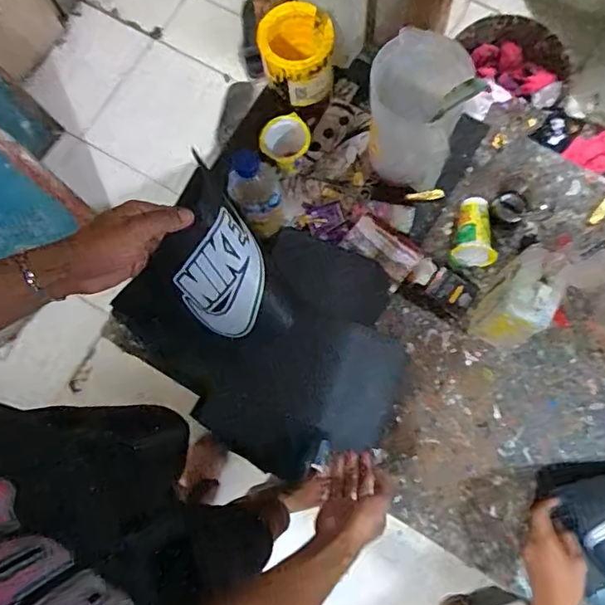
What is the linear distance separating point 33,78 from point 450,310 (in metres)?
1.34

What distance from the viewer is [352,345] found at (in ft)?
2.68

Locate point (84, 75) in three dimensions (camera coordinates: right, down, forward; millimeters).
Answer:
(-605, -629, 1536)

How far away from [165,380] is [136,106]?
2.571 ft

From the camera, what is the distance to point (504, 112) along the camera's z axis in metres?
1.06

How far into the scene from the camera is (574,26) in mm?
1663

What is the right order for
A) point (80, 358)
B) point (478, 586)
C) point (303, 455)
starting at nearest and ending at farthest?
point (303, 455) → point (478, 586) → point (80, 358)

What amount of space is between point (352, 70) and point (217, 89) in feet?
2.53

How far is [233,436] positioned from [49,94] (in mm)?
1203

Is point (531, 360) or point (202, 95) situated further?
point (202, 95)

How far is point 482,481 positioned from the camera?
78.1 cm

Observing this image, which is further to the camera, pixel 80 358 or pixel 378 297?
pixel 80 358

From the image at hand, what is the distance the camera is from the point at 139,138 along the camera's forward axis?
5.155 ft

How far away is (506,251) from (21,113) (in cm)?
124.6

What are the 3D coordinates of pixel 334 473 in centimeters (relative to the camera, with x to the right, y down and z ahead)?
(4.2, 22.7, 70.0)

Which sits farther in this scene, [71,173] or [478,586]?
[71,173]

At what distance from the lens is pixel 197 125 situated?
62.65 inches

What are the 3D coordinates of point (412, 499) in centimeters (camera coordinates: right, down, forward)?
(16.5, 29.4, 78.3)

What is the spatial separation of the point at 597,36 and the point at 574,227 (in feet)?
3.80

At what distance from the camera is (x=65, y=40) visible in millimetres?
1545

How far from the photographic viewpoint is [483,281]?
843mm

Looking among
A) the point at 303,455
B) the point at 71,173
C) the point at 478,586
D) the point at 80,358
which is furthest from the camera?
the point at 71,173

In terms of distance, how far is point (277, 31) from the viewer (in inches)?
33.01
